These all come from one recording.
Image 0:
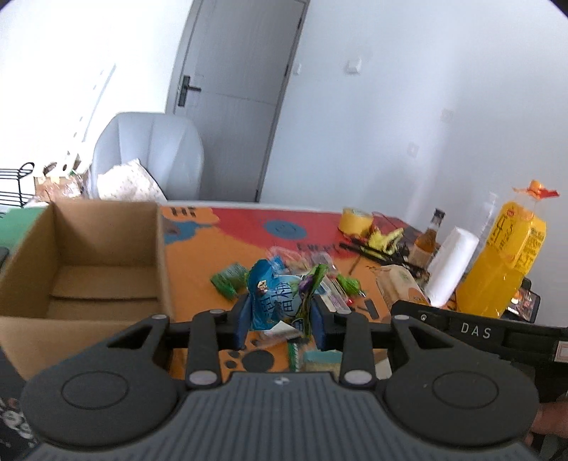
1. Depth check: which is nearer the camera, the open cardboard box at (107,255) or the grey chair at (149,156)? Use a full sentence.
Between the open cardboard box at (107,255) and the grey chair at (149,156), the one more in the foreground is the open cardboard box.
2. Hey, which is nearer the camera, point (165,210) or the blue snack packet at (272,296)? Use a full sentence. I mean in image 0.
Depth-wise, of point (165,210) and the blue snack packet at (272,296), the nearer is the blue snack packet at (272,296).
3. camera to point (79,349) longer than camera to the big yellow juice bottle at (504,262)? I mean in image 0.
no
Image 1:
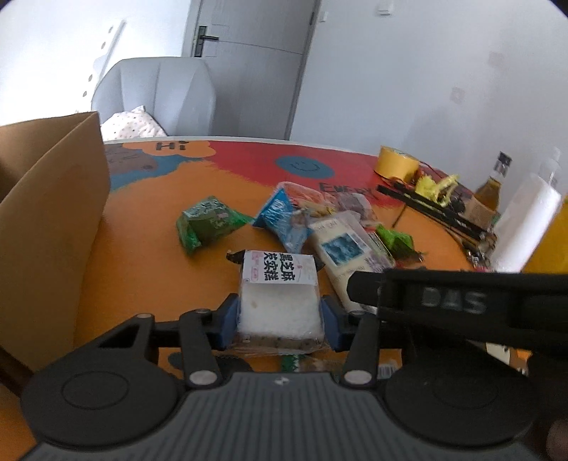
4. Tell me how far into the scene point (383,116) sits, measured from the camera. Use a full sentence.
The scene depth at point (383,116) is 1000 mm.
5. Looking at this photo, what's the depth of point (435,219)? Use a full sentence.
Along the camera's viewing axis, point (435,219) is 353 mm out.
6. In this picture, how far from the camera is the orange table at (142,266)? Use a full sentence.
From where the picture was taken, the orange table at (142,266) is about 186 mm away.
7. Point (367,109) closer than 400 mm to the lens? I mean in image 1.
no
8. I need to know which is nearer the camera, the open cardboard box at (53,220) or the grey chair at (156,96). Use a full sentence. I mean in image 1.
From the camera's viewpoint, the closer of the open cardboard box at (53,220) and the grey chair at (156,96) is the open cardboard box.
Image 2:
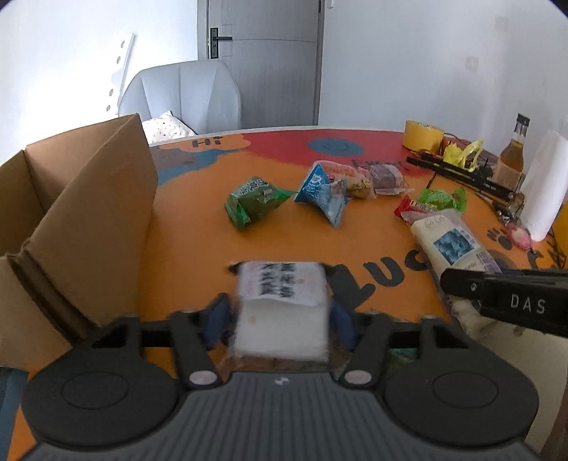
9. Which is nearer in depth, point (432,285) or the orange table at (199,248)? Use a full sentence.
In the comparison between point (432,285) and the orange table at (199,248), the closer to the camera is point (432,285).
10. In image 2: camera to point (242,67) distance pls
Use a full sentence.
The camera's distance to point (242,67) comes out to 1578 mm.
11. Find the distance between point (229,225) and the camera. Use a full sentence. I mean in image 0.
In camera coordinates, point (229,225) has a depth of 541 mm.
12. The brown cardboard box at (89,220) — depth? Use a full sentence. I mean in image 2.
The scene depth at the brown cardboard box at (89,220) is 107 mm.
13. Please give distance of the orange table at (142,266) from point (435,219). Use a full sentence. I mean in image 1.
In the real scene, the orange table at (142,266) and point (435,219) are separated by 386 mm, point to point.
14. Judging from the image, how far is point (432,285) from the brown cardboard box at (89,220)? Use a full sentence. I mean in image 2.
The straight-line distance between point (432,285) and the brown cardboard box at (89,220) is 236 mm.
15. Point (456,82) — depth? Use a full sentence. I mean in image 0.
The camera is separated from point (456,82) by 676 mm.
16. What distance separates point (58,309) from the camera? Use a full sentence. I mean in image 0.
In camera coordinates, point (58,309) has a depth of 222 mm.
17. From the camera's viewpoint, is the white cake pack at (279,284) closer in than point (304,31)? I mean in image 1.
yes
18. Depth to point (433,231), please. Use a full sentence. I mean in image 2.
Along the camera's viewing axis, point (433,231) is 193 mm out.
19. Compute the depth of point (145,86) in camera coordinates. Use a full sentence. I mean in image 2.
From the lens, point (145,86) is about 807 mm away.
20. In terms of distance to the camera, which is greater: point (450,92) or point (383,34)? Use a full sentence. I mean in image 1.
Between point (450,92) and point (383,34), the greater distance from the camera belongs to point (383,34).
